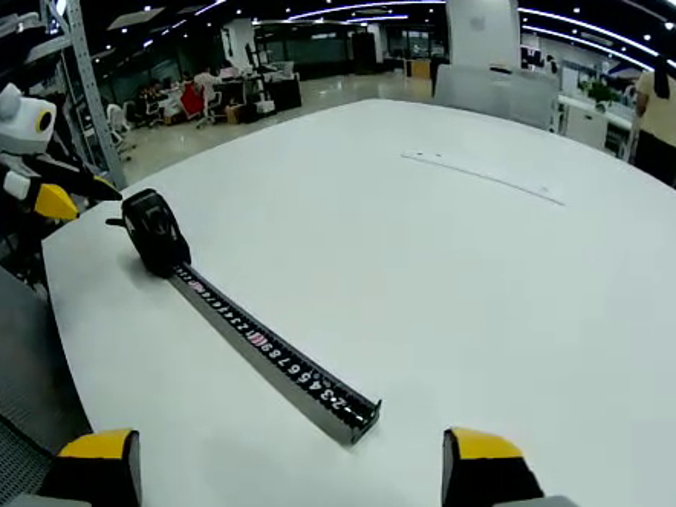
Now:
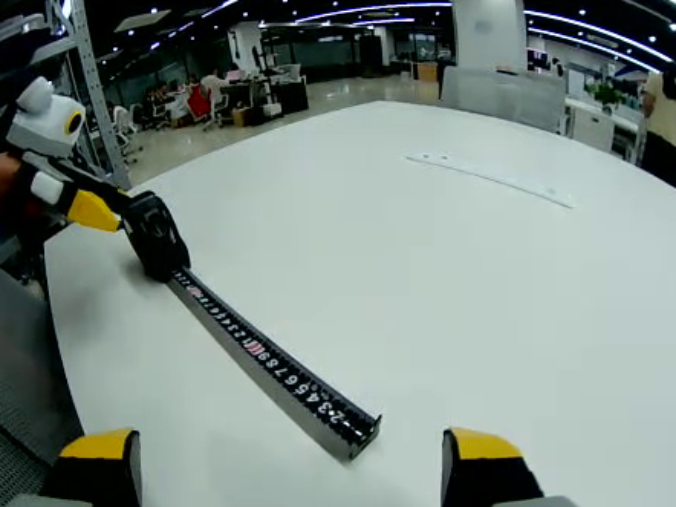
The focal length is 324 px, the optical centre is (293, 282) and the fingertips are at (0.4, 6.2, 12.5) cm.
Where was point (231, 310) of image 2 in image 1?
[233, 303]
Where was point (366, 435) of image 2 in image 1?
[367, 420]
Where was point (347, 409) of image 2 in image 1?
[349, 396]
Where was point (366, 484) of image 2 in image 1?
[366, 470]
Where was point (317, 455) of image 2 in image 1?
[318, 441]
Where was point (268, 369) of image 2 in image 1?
[271, 360]
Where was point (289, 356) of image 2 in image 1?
[292, 346]
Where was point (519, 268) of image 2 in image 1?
[513, 264]
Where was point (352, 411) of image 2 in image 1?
[353, 397]
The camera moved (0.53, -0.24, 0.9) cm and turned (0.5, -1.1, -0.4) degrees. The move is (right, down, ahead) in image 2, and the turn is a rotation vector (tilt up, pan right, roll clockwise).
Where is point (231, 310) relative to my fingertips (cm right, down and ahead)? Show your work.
Match in image 1: (233, 303)
Lens distortion: small
With the camera's turn undone = (233, 303) rotated by (-0.5, 1.1, 0.4) degrees = (239, 305)
Parallax in x = 239 − 231 = 8 px, too small to triangulate
Depth by eye ≈ 26.1 cm
Right of the camera = (x − centre x) × depth / focal length = (231 − 293) × 26.1 / 324 = -5.0 cm
Down from the camera = (y − centre y) × depth / focal length = (310 − 282) × 26.1 / 324 = 2.3 cm
Offset = (right, down, depth) − fingertips = (-5.0, 2.3, 26.1) − (0.4, 6.2, 12.5) = (-5.4, -3.9, 13.6) cm
Between the fingers? no
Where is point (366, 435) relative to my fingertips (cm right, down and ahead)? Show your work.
Match in image 1: (367, 420)
Lens distortion: too large to triangulate
Depth by eye ≈ 15.7 cm
Right of the camera ≈ 3.9 cm
Down from the camera ≈ 8.2 cm
Offset = (right, down, depth) − fingertips = (3.9, 8.2, 15.7) − (0.4, 6.2, 12.5) = (3.5, 2.0, 3.2) cm
Between the fingers? no
